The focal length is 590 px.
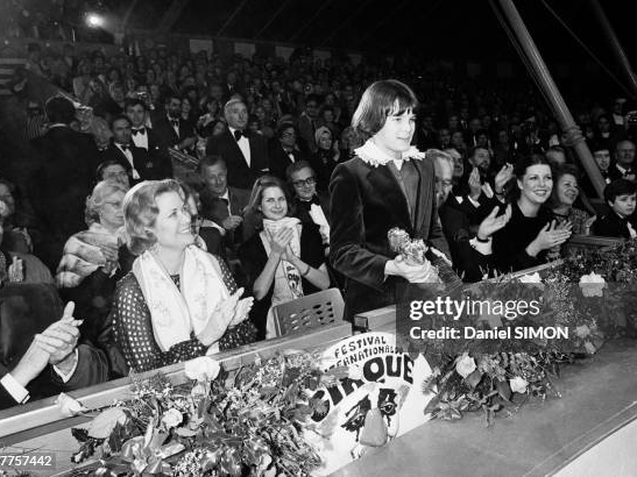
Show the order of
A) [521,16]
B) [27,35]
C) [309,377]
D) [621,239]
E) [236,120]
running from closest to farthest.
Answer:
[309,377] → [27,35] → [236,120] → [621,239] → [521,16]

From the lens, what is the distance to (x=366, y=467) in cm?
215

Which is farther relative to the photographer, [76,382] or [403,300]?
[403,300]

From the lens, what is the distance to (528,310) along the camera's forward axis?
104 inches

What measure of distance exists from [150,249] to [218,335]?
1.92 feet

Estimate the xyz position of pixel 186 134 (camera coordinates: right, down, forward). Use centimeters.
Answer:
(-70, -55, 314)

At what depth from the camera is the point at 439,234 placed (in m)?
3.78

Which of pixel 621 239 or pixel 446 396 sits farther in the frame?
pixel 621 239

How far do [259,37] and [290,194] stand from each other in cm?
93

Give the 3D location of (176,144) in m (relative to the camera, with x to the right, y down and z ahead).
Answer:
(-0.74, -0.49, 3.08)

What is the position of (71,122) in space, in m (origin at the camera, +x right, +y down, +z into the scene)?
(-1.15, -0.54, 2.76)

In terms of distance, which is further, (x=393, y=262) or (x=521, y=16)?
(x=521, y=16)

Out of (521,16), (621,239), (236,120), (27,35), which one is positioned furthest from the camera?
(521,16)

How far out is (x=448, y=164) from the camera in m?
4.07

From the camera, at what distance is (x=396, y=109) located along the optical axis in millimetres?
3523

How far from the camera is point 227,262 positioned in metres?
3.26

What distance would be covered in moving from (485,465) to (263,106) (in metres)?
2.28

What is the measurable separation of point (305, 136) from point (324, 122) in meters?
0.15

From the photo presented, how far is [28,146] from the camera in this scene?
262cm

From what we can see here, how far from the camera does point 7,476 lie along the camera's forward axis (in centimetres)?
178

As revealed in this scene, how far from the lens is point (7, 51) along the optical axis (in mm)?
2594

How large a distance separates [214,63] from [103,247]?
3.81 feet

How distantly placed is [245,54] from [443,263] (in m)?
1.78
